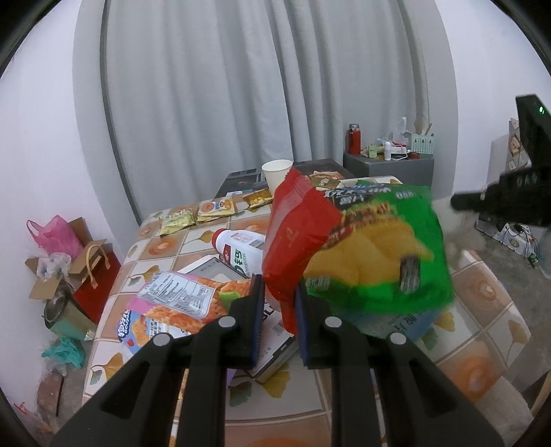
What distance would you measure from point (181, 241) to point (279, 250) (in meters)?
0.337

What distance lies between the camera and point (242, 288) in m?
0.165

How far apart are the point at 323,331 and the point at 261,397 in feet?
0.392

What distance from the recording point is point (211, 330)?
72mm

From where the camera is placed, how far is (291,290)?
104 millimetres

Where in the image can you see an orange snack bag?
(179,299)

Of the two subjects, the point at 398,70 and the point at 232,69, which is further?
the point at 398,70

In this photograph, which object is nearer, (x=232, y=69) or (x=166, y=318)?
(x=166, y=318)

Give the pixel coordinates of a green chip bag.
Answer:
(382,251)

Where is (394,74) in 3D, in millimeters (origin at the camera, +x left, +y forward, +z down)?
(-807, 956, -1068)

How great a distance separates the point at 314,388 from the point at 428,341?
4.65 inches

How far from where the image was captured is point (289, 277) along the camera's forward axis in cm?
9.7

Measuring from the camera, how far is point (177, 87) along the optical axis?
0.826 metres

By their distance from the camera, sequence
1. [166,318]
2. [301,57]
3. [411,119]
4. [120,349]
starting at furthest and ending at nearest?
[411,119], [301,57], [120,349], [166,318]

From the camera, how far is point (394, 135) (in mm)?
1132

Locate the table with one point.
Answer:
(482,309)

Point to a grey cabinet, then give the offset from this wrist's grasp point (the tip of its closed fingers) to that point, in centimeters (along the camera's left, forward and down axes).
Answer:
(389, 169), offset (-60.9, 84.5, -37.0)

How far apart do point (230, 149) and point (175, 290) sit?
3.265ft

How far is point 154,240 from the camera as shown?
397 mm

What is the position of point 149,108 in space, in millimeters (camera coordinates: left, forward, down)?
(666, 833, -657)

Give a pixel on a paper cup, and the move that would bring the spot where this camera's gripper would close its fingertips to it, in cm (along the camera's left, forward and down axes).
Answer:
(277,175), offset (-0.6, 33.1, -16.0)

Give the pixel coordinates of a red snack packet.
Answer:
(296, 234)

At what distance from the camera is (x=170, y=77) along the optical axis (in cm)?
78.3
